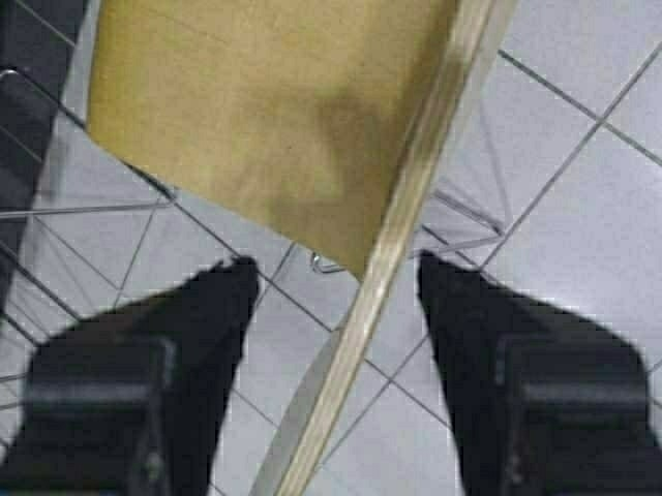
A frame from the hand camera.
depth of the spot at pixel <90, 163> 1316 millimeters
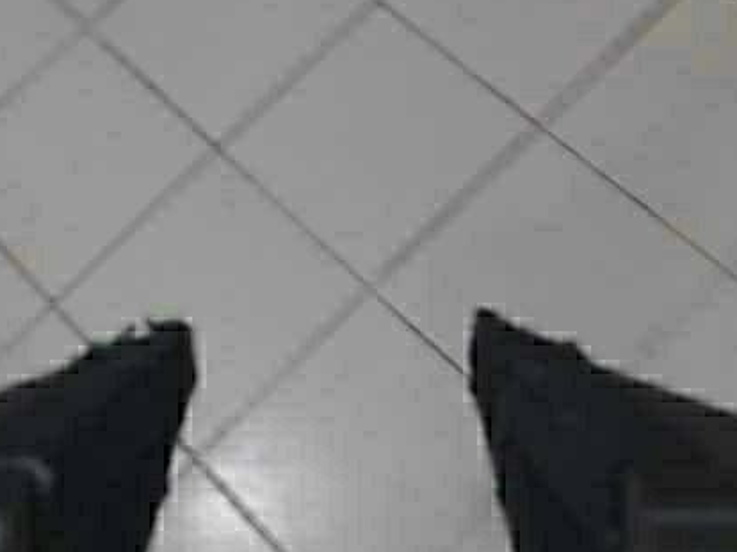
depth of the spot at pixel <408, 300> 1341 millimeters
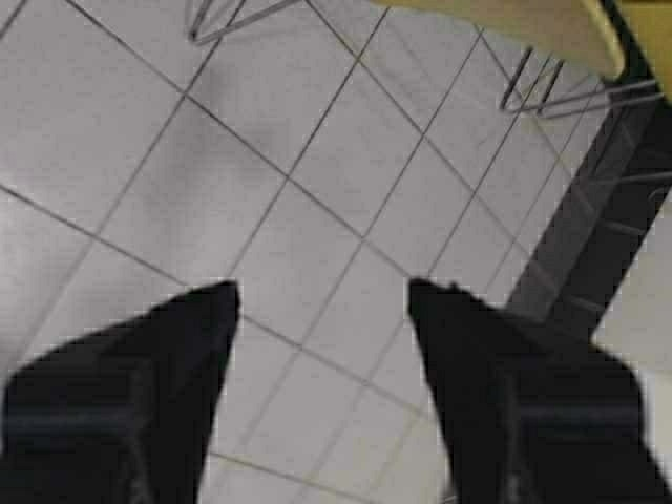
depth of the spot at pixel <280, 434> 1603 millimeters
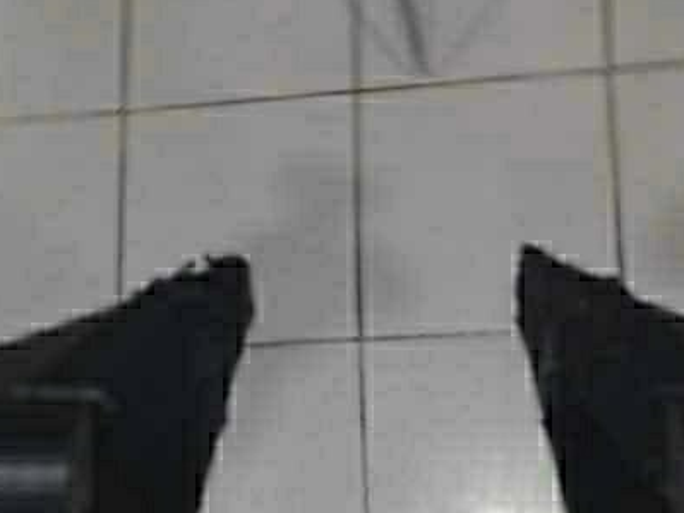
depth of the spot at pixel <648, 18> 1209 millimeters
